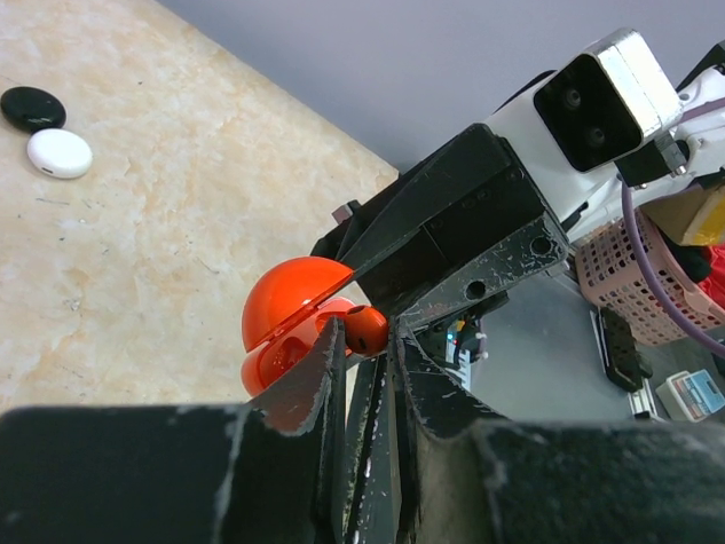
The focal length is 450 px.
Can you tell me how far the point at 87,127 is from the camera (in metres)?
0.449

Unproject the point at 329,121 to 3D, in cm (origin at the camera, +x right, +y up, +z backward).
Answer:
(-5.2, 23.5, -70.0)

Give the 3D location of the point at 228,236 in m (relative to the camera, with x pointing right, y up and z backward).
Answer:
(-0.144, 0.038, -0.481)

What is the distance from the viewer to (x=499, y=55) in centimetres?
63.9

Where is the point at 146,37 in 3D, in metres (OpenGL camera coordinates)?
(-0.275, 0.298, -0.564)

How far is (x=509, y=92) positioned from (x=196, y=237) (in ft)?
1.665

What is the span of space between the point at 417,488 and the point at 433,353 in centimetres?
51.0

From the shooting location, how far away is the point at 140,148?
0.473 m

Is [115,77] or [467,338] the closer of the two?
[115,77]

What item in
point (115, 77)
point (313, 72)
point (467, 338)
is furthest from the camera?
point (313, 72)

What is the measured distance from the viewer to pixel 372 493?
42.2 cm

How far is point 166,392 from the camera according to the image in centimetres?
36.6

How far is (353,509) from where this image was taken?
40.6 cm

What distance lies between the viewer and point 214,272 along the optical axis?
1.472 feet

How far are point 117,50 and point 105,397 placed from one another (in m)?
0.413

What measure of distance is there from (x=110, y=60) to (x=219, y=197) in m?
0.207

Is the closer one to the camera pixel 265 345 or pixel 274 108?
pixel 265 345

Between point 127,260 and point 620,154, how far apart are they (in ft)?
1.283

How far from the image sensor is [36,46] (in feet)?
1.521

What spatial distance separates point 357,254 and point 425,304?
34 mm

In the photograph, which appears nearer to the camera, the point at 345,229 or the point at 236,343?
the point at 345,229

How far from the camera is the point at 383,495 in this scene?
42.8 cm

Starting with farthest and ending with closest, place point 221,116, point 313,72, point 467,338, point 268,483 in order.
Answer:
1. point 313,72
2. point 467,338
3. point 221,116
4. point 268,483
